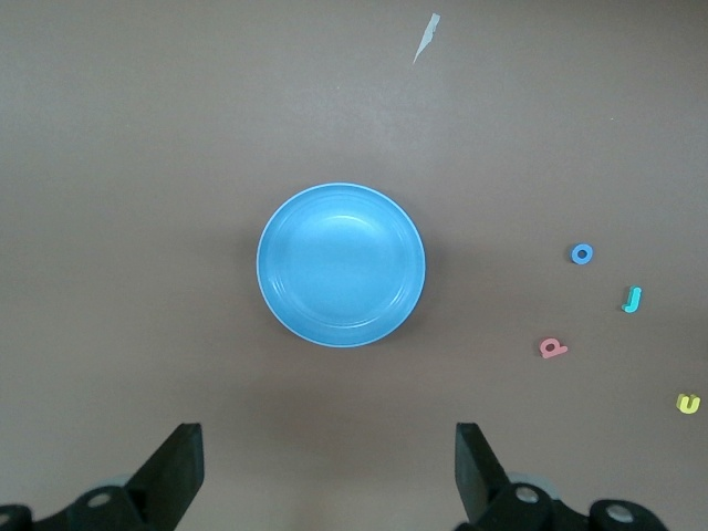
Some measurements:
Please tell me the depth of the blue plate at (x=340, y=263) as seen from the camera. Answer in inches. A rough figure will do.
21 inches
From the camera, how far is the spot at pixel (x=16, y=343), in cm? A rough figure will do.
56 centimeters
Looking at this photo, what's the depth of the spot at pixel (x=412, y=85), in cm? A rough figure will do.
48 centimeters
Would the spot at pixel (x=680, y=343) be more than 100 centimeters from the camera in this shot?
no
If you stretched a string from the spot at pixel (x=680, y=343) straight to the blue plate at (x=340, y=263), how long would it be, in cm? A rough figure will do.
44 centimeters
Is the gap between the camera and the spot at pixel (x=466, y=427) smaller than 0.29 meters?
yes
